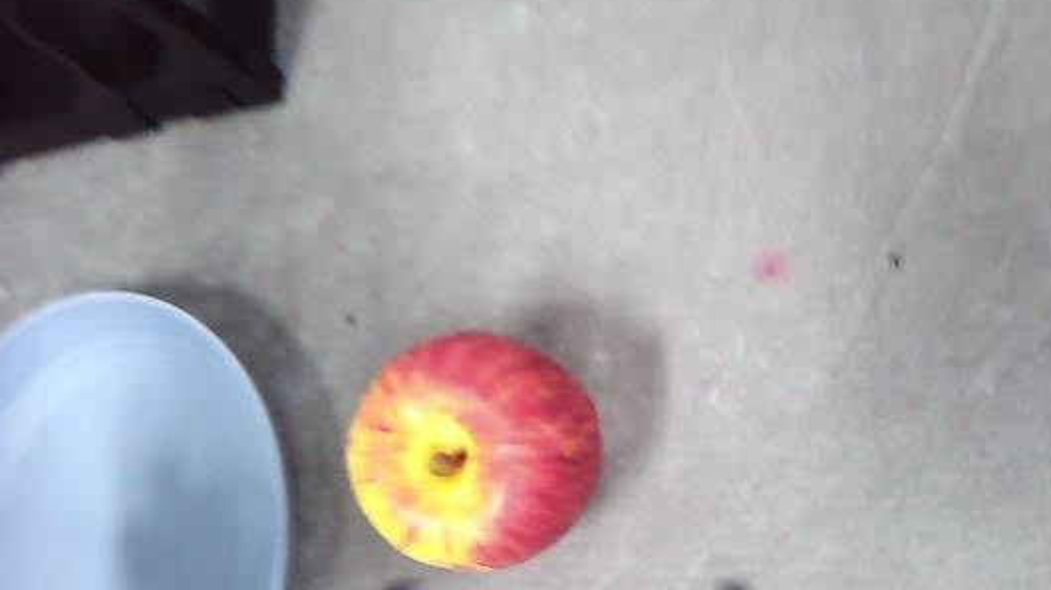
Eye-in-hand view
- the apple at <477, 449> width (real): 2.8 inches
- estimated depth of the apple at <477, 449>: 9.9 inches
